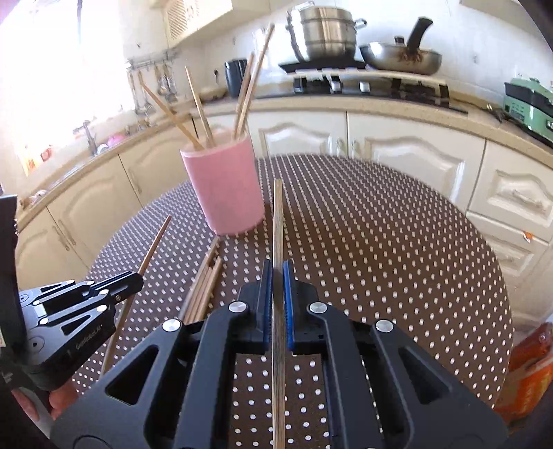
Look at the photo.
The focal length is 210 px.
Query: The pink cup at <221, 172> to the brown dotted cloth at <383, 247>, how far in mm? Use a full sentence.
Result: The Euclidean distance from the pink cup at <221, 172> to the brown dotted cloth at <383, 247> measures 191 mm.
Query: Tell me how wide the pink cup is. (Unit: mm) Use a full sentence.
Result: To grasp the pink cup, the gripper must open about 77 mm.
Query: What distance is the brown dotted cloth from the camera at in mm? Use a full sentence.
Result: From where the picture was taken, the brown dotted cloth is about 208 mm away.
